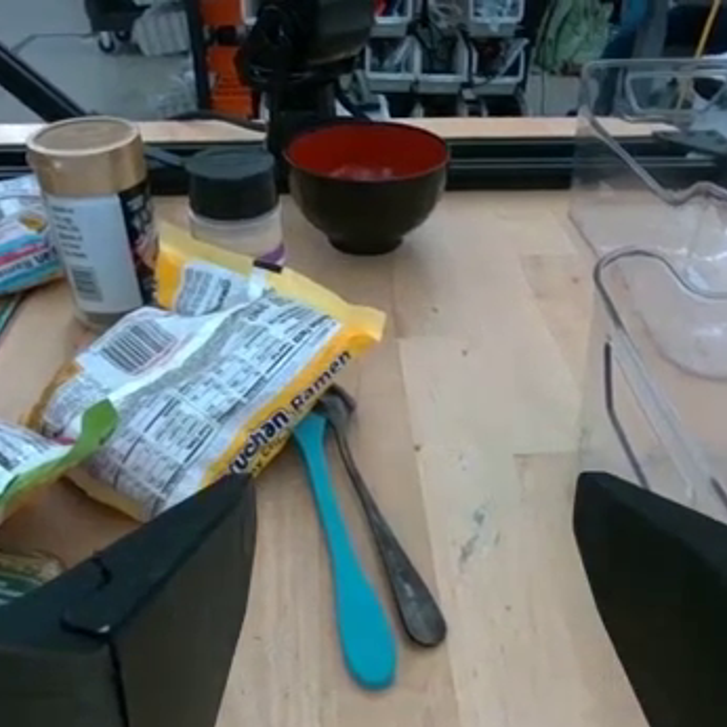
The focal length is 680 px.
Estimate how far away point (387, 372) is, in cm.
38.0
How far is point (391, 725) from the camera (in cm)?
23.0
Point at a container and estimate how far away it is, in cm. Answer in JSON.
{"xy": [85, 154], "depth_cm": 34.2}
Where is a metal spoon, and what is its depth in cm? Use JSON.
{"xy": [421, 616], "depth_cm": 25.7}
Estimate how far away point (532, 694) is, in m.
0.238
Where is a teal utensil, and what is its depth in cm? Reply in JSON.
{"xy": [360, 616], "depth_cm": 25.5}
